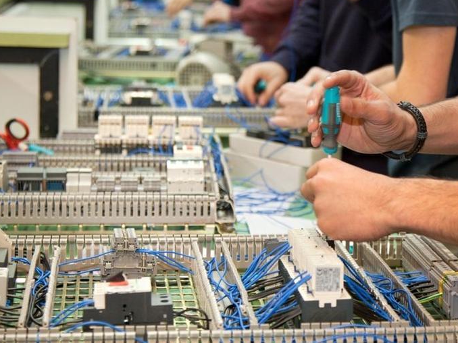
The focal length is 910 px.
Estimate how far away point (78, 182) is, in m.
1.743
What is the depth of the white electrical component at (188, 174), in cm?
176.0
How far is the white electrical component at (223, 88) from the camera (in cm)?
268.6
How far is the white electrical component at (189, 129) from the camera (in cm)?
214.1
